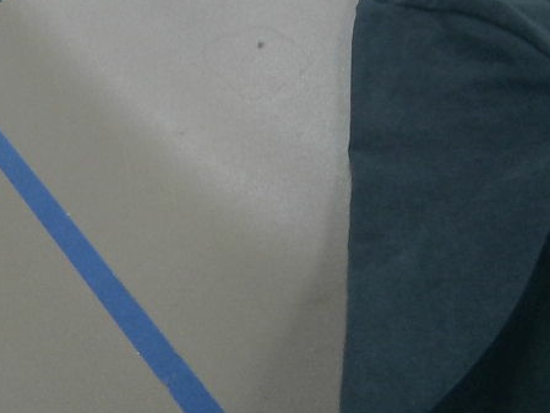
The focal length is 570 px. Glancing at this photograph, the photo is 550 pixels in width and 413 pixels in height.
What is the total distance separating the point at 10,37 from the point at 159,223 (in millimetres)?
145

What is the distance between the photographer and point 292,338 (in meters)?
0.20

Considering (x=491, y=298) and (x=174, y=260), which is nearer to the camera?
(x=491, y=298)

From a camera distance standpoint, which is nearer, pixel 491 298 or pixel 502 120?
pixel 491 298

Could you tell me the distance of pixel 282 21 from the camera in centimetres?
27.6

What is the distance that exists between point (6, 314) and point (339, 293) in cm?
12.6

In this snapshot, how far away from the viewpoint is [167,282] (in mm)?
217

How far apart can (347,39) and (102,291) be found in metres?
0.15

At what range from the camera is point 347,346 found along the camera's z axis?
0.619ft

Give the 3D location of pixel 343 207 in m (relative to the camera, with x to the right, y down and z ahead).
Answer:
(0.027, 0.000, 0.222)

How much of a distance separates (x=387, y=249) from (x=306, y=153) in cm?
5.6

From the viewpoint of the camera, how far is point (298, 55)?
0.26 metres

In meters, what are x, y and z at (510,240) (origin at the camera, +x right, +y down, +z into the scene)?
(0.082, 0.012, 0.196)

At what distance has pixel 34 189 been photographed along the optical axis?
248mm

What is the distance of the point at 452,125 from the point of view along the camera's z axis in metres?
0.23

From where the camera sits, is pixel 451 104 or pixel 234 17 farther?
pixel 234 17

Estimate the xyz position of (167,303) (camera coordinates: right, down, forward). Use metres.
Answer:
(-0.040, 0.036, 0.213)

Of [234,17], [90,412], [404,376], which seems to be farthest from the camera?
[234,17]

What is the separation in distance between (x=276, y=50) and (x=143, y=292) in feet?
0.42

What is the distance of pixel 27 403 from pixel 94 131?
11.6cm

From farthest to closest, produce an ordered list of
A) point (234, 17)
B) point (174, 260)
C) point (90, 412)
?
1. point (234, 17)
2. point (174, 260)
3. point (90, 412)

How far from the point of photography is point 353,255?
208 mm

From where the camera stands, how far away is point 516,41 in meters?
0.24
